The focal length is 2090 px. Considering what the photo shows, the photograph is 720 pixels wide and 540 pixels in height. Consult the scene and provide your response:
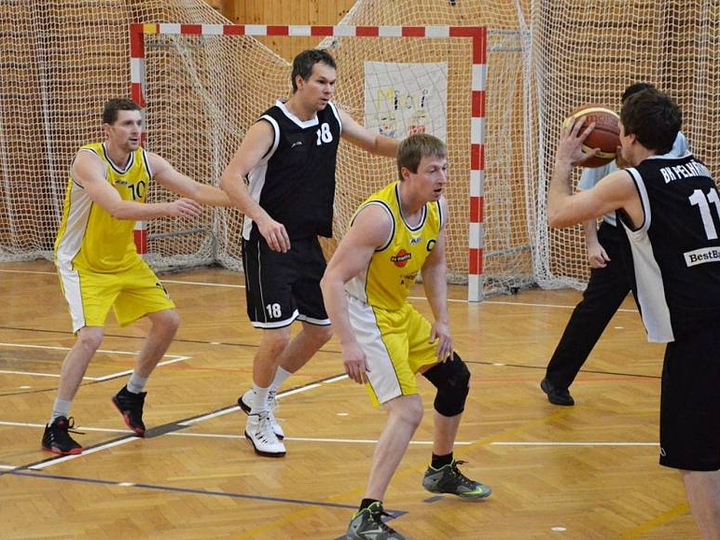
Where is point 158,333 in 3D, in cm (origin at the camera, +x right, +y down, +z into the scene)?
(-105, 33, 1091)

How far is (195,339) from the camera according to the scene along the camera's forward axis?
15.9 metres

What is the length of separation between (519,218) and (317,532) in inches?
494

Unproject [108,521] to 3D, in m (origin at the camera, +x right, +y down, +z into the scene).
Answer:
(-1.03, 1.03, 8.56)

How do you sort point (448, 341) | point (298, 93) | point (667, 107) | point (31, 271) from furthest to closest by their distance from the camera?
point (31, 271) → point (298, 93) → point (448, 341) → point (667, 107)

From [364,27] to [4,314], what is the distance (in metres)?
4.19

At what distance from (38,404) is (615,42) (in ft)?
30.0

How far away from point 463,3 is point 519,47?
5.01 feet

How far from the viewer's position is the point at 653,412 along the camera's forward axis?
11838 mm

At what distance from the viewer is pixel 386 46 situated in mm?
21477

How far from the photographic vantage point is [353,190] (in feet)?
71.4

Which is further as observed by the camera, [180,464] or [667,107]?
[180,464]

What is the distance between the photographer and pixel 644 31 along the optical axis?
19.6m

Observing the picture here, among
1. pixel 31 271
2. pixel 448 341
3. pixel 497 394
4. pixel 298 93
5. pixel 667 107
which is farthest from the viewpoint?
pixel 31 271

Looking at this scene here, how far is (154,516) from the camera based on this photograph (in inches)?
342

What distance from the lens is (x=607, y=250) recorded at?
1191 centimetres

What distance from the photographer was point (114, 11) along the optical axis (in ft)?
77.1

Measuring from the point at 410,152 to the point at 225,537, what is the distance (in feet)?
5.51

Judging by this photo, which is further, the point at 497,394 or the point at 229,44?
the point at 229,44

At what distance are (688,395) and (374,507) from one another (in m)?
1.53

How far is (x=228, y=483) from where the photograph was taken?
9531mm

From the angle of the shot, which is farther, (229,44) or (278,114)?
(229,44)

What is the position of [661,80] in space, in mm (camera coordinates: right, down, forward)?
(2830, -1776, 19605)
